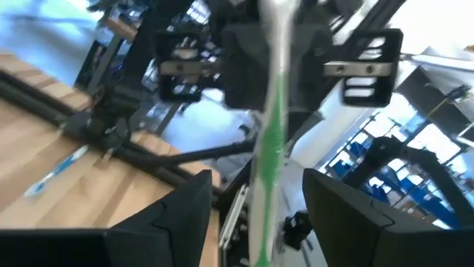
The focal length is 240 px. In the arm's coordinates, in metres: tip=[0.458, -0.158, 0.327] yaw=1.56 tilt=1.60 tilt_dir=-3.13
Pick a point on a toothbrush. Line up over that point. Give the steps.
Toothbrush: pixel (35, 190)
Where the gripper would land: below the image
Offset right in the image ≈ -0.180 m
Offset up in the image ≈ 0.229 m
Image right, in the arm's axes = (cos(yaw), sin(yaw)) = (cos(1.56), sin(1.56)) = (0.011, 1.000)
Image up, in the arm's axes = (-sin(yaw), cos(yaw)) = (-1.000, 0.011)
Move = offset right × image right + offset up × image up = -0.180 × (0.011, 1.000) + 0.229 × (-1.000, 0.011) = (-0.231, -0.177) m
New position = tip + move = (0.458, -0.158) + (-0.231, -0.177) = (0.227, -0.335) m
Length of the move = √((-0.231)² + (-0.177)²) = 0.291 m
Lined up to begin with (within 0.02 m)? 0.291 ≥ 0.02, so no
